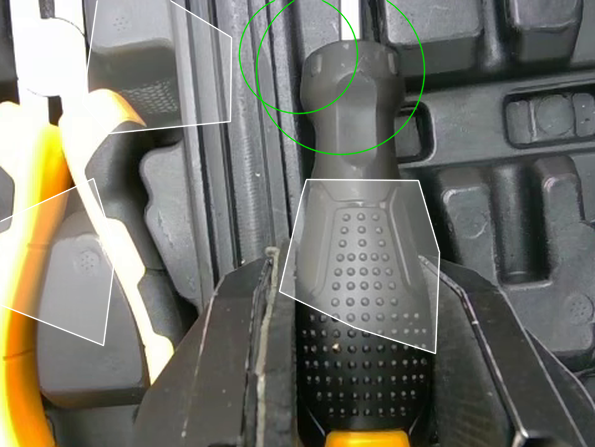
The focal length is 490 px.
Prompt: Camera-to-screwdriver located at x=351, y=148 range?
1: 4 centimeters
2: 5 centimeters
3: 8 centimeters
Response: 3: 8 centimeters

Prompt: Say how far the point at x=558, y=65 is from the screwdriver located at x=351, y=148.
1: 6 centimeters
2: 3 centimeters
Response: 1: 6 centimeters

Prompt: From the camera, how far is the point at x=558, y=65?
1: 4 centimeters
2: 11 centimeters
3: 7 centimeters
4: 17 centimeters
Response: 2: 11 centimeters

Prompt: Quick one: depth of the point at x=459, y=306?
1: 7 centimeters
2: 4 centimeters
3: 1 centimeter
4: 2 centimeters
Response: 1: 7 centimeters

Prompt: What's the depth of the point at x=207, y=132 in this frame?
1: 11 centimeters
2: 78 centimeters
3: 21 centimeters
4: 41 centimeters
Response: 1: 11 centimeters

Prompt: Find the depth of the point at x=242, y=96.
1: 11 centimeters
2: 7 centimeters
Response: 1: 11 centimeters

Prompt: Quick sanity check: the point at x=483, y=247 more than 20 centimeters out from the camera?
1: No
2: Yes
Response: 1: No

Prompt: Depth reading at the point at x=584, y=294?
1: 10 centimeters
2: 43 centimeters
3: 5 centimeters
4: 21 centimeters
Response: 1: 10 centimeters

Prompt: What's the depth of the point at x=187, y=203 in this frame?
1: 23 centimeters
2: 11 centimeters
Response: 2: 11 centimeters

